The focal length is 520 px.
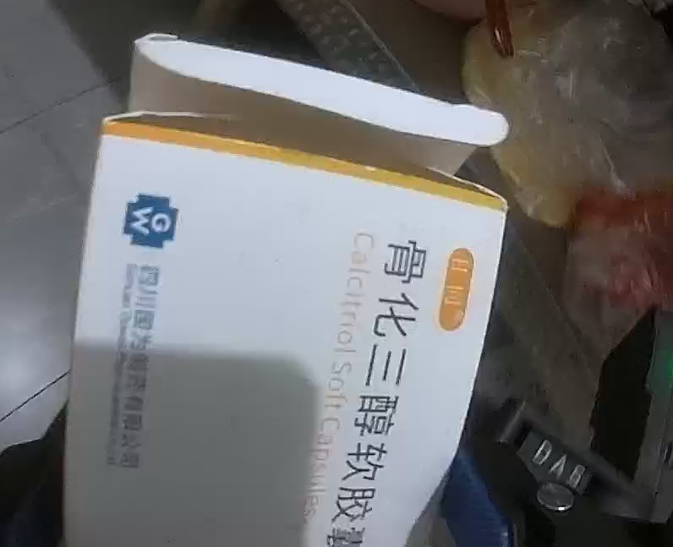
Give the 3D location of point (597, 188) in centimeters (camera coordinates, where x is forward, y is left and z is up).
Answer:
(35.2, -19.8, 6.2)

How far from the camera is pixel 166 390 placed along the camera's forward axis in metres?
0.073

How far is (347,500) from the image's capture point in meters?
0.086

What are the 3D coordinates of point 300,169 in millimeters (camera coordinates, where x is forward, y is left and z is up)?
(76, 5, 15)

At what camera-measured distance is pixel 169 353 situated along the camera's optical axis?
73mm

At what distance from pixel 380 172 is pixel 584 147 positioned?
329 millimetres

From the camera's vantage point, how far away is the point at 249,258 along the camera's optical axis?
0.246ft

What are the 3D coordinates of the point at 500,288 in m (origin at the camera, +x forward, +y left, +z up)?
(0.432, -0.141, -0.013)

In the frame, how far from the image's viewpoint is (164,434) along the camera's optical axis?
0.241 ft

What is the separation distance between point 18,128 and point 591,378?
0.687m

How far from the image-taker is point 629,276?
0.347 m

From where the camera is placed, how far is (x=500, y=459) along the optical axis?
91 mm

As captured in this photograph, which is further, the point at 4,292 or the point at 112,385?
the point at 4,292

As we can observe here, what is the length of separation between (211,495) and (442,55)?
416 mm

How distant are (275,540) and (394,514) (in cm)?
2.3

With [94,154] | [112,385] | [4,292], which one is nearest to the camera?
[112,385]

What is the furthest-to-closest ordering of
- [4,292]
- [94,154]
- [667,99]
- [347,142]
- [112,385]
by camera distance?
[94,154] > [4,292] > [667,99] > [347,142] > [112,385]

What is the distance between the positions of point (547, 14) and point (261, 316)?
389 millimetres

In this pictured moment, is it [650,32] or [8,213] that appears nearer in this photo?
[650,32]

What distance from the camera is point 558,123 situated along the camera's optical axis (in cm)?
35.2

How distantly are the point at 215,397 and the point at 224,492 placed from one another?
0.67 inches

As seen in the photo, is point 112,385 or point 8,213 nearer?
point 112,385

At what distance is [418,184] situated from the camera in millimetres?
83
